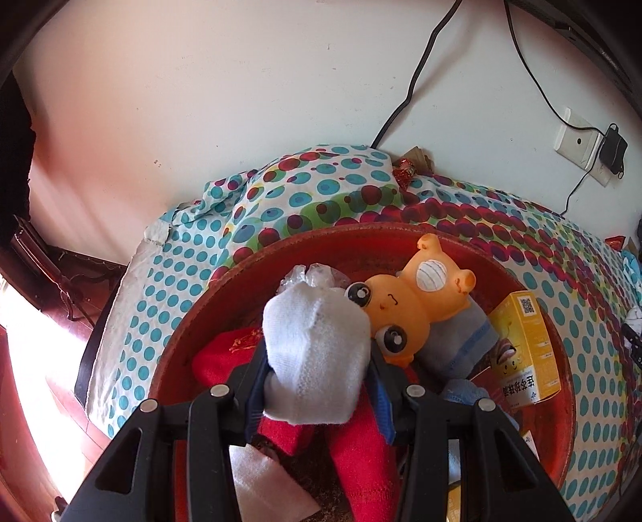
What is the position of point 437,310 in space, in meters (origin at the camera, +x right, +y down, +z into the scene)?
(0.066, 0.018, 0.123)

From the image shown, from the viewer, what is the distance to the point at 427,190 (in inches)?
11.05

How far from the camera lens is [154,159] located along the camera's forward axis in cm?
39.7

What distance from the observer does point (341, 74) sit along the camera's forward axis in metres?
0.238

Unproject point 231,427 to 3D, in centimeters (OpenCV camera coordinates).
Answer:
(-2.6, 4.6, 6.2)

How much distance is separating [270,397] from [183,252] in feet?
1.433

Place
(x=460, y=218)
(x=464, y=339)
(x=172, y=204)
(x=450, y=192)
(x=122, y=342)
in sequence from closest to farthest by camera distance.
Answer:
(x=464, y=339) < (x=460, y=218) < (x=450, y=192) < (x=122, y=342) < (x=172, y=204)

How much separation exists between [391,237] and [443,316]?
0.307ft

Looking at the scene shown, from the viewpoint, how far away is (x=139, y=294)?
1.246 feet

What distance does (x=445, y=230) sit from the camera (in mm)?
247

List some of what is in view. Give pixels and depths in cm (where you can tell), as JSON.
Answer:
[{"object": "round red tray", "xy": [244, 276], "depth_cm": 17.6}, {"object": "clear plastic bag", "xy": [309, 275]}, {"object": "white sock", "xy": [316, 353], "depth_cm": 8.5}, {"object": "orange toy animal", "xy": [421, 304], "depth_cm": 12.2}, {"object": "yellow box", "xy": [526, 345]}]

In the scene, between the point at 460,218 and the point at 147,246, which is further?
the point at 147,246

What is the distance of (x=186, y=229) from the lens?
0.445 m

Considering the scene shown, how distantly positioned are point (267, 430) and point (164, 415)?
59mm

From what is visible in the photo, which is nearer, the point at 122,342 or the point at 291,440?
the point at 291,440

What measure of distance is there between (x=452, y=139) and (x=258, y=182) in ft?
0.917

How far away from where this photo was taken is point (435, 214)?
10.19 inches

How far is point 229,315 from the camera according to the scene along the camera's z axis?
0.580ft
